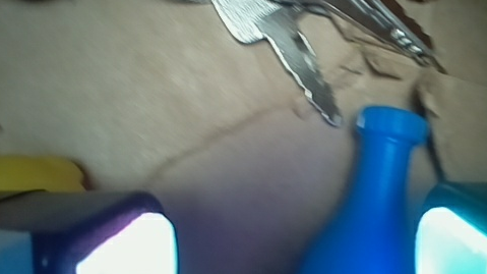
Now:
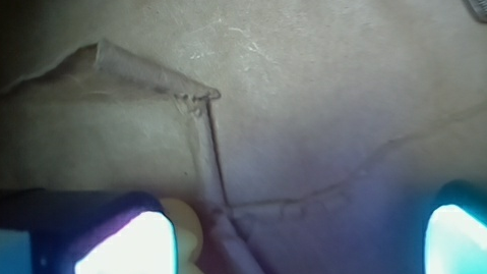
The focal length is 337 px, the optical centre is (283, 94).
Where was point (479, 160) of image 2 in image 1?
[250, 166]
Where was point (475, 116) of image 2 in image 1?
[243, 127]
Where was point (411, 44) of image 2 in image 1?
[180, 68]
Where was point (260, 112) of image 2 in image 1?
[42, 142]
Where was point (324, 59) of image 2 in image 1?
[100, 87]
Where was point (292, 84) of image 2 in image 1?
[70, 112]
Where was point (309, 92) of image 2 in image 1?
[87, 119]
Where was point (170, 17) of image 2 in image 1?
out of view
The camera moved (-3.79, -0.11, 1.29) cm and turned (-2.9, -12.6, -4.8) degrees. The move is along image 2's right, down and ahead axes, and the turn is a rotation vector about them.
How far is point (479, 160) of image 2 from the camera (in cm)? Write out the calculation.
In image 1: (250, 166)
Lens distortion: too large to triangulate
Depth ≈ 8.0 cm
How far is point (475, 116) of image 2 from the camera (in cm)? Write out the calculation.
In image 1: (243, 127)
Lens distortion: small
Corrected for the turn = (243, 127) rotated by (2.9, 12.6, 4.8) degrees = (315, 109)
Parallax in x = 315 − 475 = -160 px
Pixels from centre = 315 − 283 = 32 px
Depth = (focal length × move right − pixels from centre × move ahead) ÷ parallax = (337 × (-3.79) − 32 × 1.29) ÷ (-160) = (-1277.23 − 41.28) ÷ (-160) = -1318.51 ÷ (-160) = 8.2 cm
